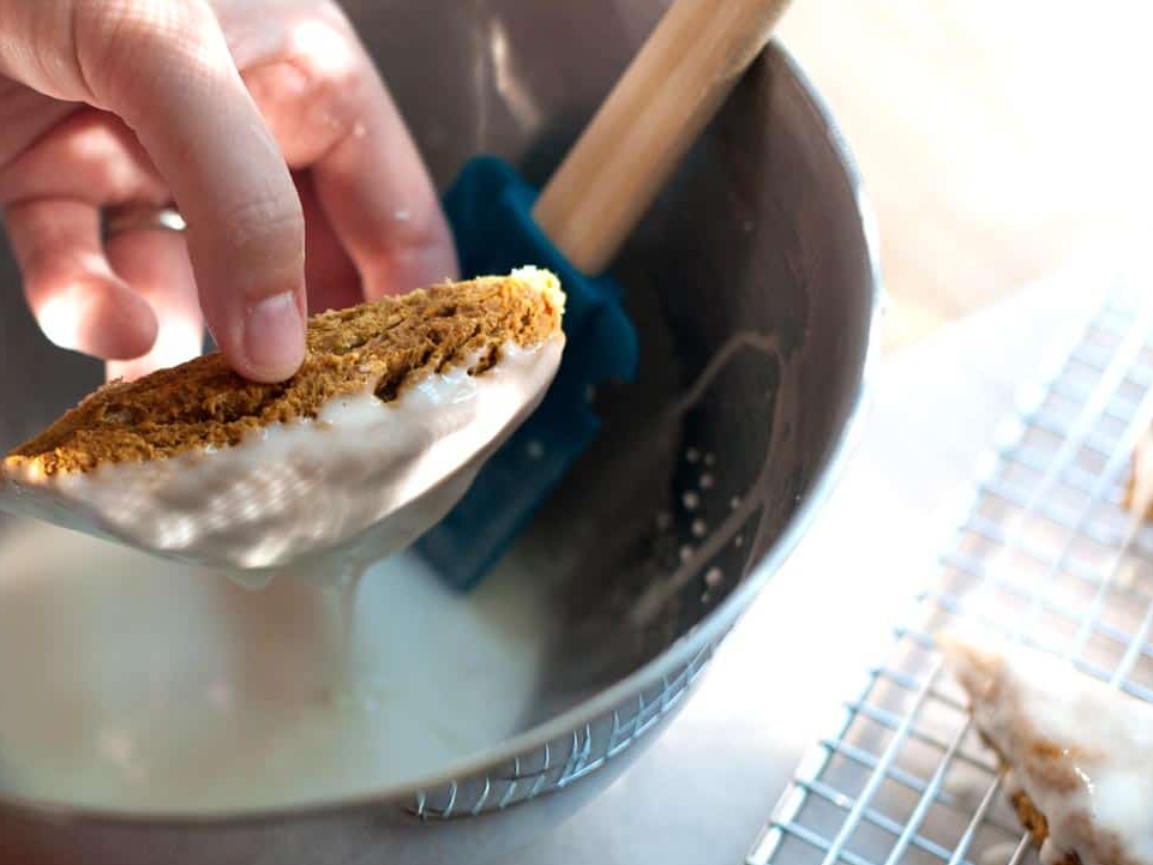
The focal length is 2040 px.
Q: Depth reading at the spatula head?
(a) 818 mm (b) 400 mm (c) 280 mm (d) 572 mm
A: (b)
